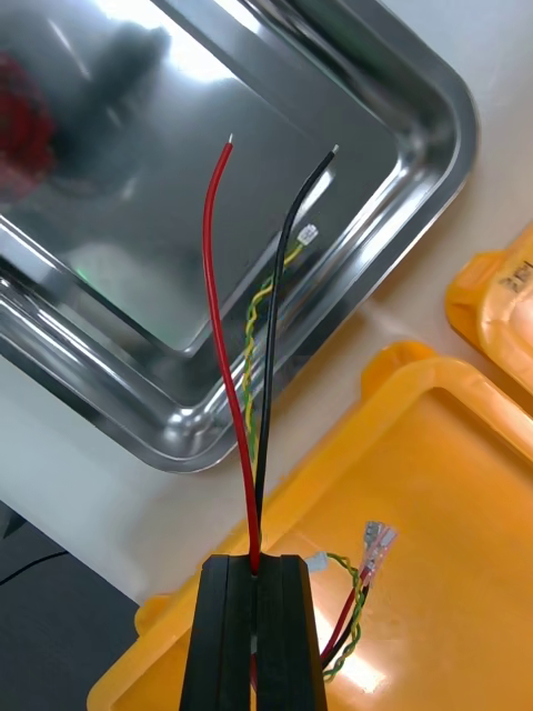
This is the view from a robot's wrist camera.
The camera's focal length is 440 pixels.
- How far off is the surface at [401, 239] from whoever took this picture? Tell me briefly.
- The surface at [401, 239] has a depth from the camera of 8.5 inches.
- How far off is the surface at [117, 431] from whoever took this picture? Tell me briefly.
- The surface at [117, 431] has a depth from the camera of 10.1 inches.
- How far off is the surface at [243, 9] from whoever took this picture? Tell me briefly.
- The surface at [243, 9] has a depth from the camera of 8.7 inches.
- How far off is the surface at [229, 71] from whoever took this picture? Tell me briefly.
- The surface at [229, 71] has a depth from the camera of 9.1 inches.
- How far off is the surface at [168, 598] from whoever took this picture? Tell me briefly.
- The surface at [168, 598] has a depth from the camera of 12.6 inches.
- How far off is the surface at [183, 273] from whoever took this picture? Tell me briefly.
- The surface at [183, 273] has a depth from the camera of 10.2 inches.
